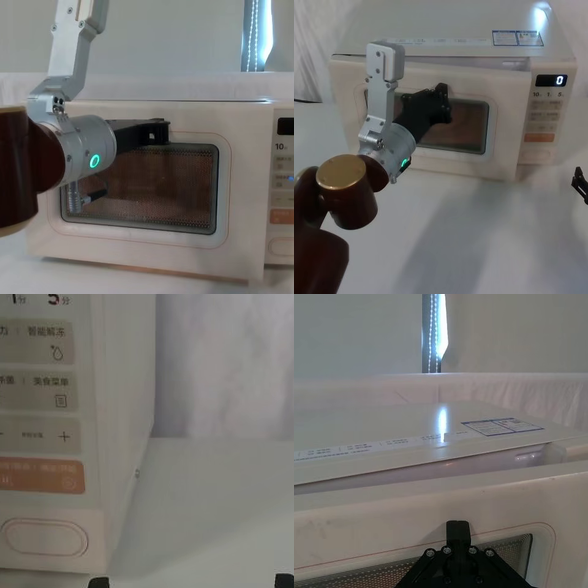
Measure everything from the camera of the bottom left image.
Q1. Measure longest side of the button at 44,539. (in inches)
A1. 2.2 inches

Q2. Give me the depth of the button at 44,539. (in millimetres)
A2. 267 millimetres

